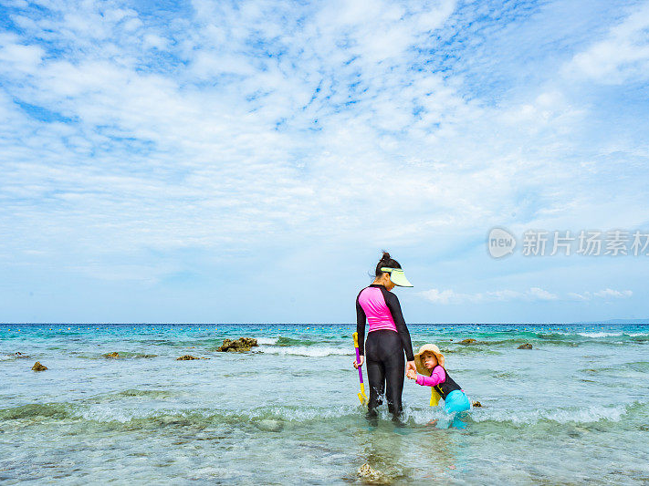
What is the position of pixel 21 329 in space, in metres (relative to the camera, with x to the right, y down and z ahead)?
(-48.29, 13.89, 71.83)

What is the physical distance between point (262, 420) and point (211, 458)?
1951mm

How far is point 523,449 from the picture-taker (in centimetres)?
545

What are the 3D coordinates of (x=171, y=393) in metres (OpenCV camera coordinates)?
(-3.23, 3.18, 9.48)

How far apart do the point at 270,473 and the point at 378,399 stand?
8.03ft

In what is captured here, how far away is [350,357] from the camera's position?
20.0m

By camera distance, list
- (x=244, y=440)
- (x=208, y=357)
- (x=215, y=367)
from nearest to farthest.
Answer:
(x=244, y=440) < (x=215, y=367) < (x=208, y=357)

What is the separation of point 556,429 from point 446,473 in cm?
292

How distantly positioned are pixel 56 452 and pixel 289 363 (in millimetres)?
11843

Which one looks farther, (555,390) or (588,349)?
(588,349)

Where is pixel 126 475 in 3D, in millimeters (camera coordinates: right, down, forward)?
(-2000, 2356, 4547)

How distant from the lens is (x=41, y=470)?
15.5ft

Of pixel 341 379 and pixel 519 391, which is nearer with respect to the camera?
pixel 519 391

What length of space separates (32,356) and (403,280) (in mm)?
19633

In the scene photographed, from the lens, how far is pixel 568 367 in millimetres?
14751

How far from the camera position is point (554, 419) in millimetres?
6955

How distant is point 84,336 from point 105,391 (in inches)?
1483

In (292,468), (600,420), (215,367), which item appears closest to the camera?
(292,468)

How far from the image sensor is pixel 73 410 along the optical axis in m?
7.57

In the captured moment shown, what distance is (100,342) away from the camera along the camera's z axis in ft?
109

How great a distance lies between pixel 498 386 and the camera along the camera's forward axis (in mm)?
10663

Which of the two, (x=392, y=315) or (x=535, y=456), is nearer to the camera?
(x=535, y=456)

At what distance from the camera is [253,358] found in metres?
18.8
